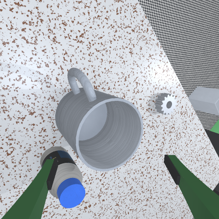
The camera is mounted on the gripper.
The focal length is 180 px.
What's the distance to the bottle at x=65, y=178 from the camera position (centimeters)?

Roughly 21.3 centimeters.

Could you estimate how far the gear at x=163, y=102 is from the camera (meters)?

Roughly 0.341 meters.

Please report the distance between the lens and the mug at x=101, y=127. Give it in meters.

Roughly 0.305 meters.

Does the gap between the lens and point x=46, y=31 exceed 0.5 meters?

Nope.

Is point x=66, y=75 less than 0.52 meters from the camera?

Yep.

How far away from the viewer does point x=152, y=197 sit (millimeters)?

Roughly 415 millimeters.

